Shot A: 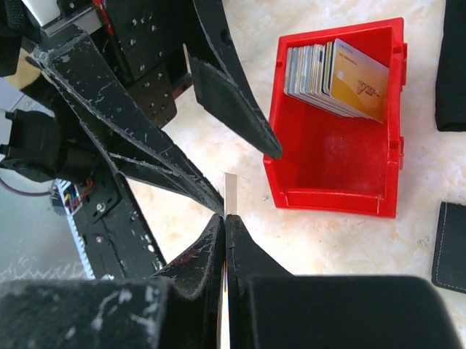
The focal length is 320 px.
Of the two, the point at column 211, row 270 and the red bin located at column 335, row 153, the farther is the red bin located at column 335, row 153.
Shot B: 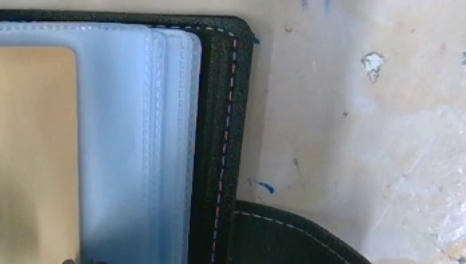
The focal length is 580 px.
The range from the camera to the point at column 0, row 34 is 138mm.
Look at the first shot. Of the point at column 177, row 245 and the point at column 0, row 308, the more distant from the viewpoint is the point at column 177, row 245.
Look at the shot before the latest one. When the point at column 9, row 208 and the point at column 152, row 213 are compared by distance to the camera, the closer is the point at column 152, row 213.
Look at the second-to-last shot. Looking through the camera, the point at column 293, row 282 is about 33mm away.
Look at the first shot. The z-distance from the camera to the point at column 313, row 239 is 350mm.
